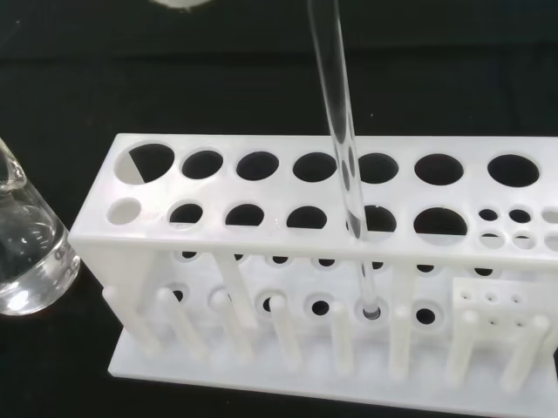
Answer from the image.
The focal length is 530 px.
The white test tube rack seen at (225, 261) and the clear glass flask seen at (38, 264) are 134 millimeters apart.
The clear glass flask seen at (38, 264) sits 313 millimeters from the camera.
